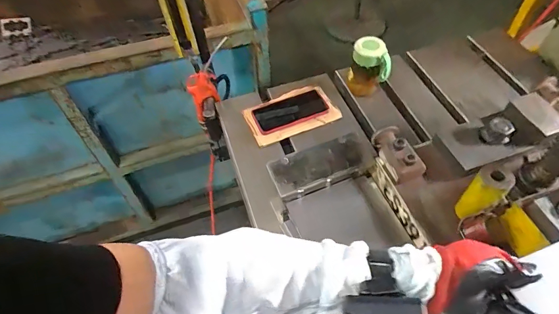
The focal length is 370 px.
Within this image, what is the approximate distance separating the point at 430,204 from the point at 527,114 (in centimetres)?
21.3

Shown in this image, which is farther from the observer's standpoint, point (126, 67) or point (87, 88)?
point (87, 88)

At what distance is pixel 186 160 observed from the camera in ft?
5.130

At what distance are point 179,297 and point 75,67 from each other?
34.01 inches

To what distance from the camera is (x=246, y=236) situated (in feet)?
1.173

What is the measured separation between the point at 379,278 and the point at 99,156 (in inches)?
42.63

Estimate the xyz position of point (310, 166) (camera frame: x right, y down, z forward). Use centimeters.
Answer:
(5.0, 1.6, 60.1)

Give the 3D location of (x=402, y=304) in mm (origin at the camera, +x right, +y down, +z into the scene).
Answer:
(110, 131, 327)

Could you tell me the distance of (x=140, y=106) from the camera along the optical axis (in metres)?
1.211

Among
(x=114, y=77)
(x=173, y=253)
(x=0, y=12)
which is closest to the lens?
(x=173, y=253)

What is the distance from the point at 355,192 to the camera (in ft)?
1.998

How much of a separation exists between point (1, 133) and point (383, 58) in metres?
1.173

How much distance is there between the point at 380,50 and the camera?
2.558ft

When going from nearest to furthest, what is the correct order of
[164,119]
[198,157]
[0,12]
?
[164,119]
[198,157]
[0,12]

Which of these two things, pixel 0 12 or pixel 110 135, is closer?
pixel 110 135

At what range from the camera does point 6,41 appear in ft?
5.671

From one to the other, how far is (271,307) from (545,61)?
0.939 m

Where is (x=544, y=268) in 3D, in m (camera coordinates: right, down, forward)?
(0.291, 0.122, 0.403)

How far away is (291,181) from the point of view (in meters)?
0.588

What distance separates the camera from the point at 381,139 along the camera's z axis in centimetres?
59.2

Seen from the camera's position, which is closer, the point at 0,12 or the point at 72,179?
the point at 72,179

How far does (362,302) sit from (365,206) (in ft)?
0.988

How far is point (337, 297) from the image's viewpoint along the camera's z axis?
34.3 cm
